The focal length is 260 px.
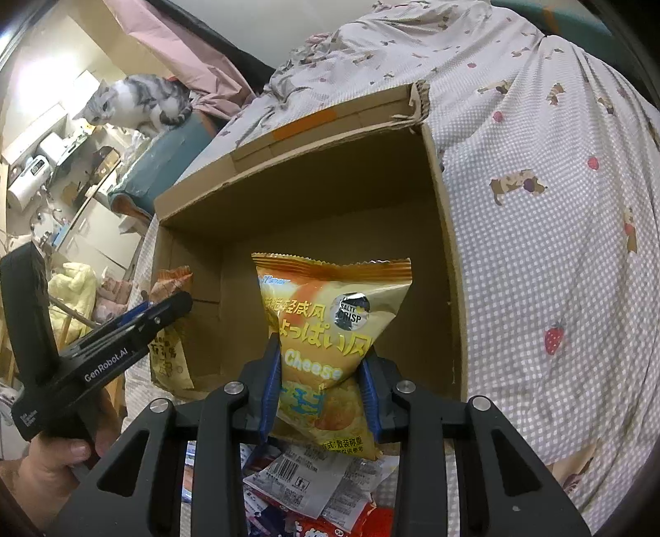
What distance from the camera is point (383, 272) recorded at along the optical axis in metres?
0.098

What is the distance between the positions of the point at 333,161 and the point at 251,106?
0.819 m

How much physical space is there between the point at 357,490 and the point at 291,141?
1.284 ft

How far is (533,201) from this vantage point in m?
0.198

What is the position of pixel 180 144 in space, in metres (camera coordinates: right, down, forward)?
(-0.406, -0.344, 0.551)

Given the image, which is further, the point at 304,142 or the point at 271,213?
the point at 304,142

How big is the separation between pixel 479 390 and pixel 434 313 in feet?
0.243

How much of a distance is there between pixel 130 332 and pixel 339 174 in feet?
0.588

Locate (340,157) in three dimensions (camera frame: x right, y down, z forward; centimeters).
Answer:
(0.7, -7.5, 16.2)

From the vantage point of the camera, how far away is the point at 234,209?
22.8cm

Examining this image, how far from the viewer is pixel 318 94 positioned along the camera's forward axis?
0.590 meters

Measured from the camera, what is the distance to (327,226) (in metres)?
0.255

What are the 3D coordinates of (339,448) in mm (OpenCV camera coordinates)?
(5, 83, 97)

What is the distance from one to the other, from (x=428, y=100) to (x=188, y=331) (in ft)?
1.023

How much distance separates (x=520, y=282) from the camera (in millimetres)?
178

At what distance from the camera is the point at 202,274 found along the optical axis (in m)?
0.289

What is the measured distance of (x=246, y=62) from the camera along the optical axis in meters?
0.825

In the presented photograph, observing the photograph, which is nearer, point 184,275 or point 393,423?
point 393,423

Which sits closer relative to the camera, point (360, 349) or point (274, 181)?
point (360, 349)

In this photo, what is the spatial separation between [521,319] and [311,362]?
182mm

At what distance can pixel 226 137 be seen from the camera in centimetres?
58.5

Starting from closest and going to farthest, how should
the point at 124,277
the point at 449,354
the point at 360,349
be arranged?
the point at 360,349 < the point at 449,354 < the point at 124,277

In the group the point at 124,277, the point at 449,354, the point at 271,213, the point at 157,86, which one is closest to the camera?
the point at 449,354
